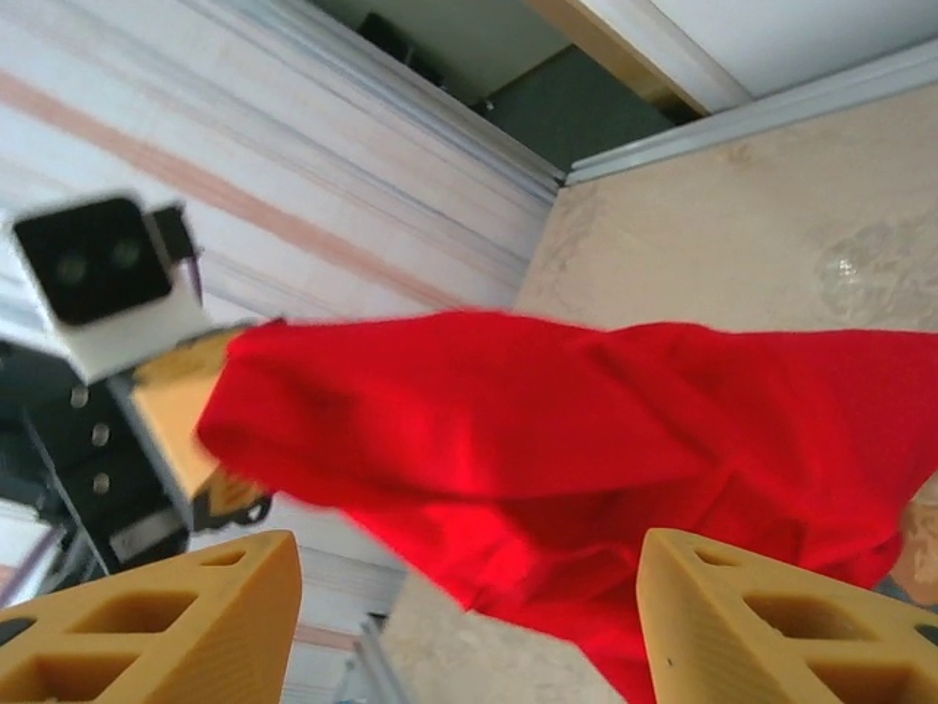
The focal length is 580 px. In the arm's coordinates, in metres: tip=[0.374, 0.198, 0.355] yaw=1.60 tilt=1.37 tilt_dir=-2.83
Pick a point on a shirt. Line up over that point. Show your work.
Shirt: at (586, 426)
Going straight down, the gripper lands: right of the image
Gap right in the image ≈ -0.006 m
Gap up in the image ≈ 0.047 m
Image right, in the arm's axes = (cos(yaw), sin(yaw)) = (cos(1.60), sin(1.60)) = (-0.029, 1.000)
Image up, in the arm's axes = (-sin(yaw), cos(yaw)) = (-1.000, -0.029)
Move = gap right × image right + gap up × image up = -0.006 × (-0.029, 1.000) + 0.047 × (-1.000, -0.029) = (-0.047, -0.007) m
Target = tip + move = (0.374, 0.198) + (-0.047, -0.007) = (0.327, 0.191) m
Distance to move = √((-0.047)² + (-0.007)²) = 0.048 m
Lined up before the move (within 0.02 m)? 0.048 ≥ 0.02, so no
